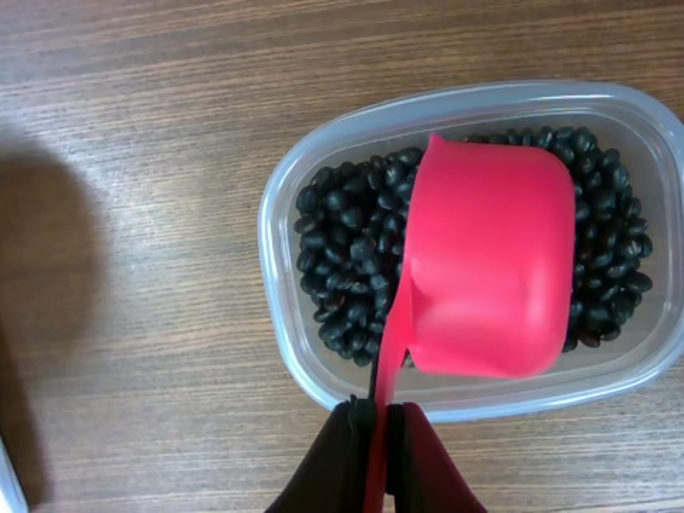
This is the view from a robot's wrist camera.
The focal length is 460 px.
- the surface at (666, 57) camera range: 8.4 inches
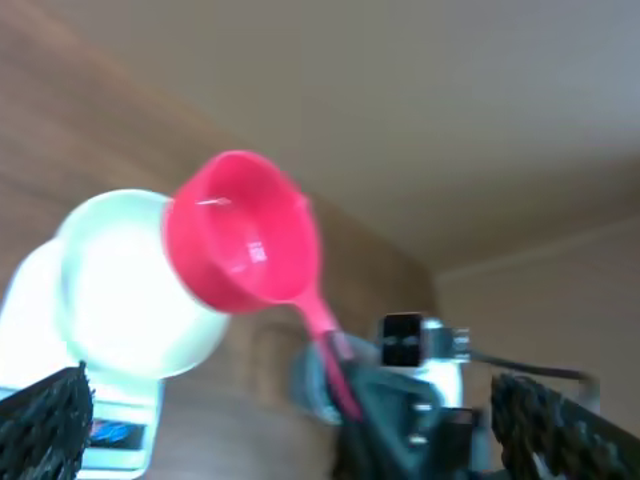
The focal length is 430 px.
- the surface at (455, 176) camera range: 30.6 inches
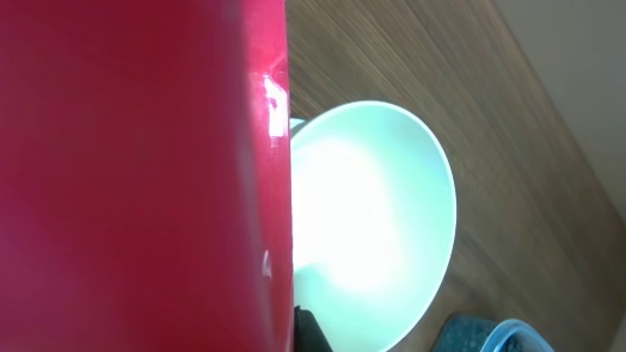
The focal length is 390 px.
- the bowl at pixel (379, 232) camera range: 12.4 inches
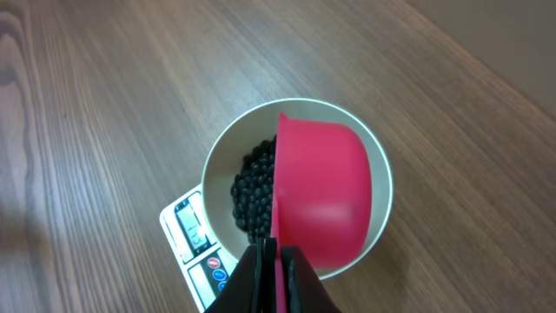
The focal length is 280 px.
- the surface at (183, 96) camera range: 16.7 inches
